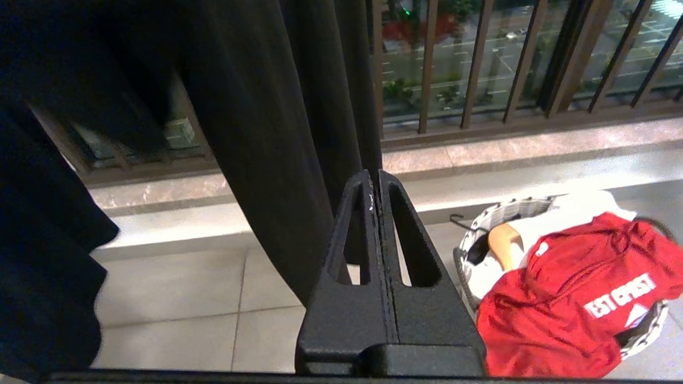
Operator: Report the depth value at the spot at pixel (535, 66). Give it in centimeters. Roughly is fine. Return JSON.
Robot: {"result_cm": 95}
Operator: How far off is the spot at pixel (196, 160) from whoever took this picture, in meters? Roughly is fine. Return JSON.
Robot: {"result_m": 1.03}
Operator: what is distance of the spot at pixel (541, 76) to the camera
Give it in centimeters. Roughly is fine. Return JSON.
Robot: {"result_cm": 97}
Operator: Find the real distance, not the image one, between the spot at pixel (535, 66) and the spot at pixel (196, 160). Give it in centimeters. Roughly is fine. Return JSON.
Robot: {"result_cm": 100}
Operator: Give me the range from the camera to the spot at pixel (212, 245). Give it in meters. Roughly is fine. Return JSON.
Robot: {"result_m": 1.16}
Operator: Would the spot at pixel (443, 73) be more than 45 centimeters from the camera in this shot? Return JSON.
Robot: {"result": true}
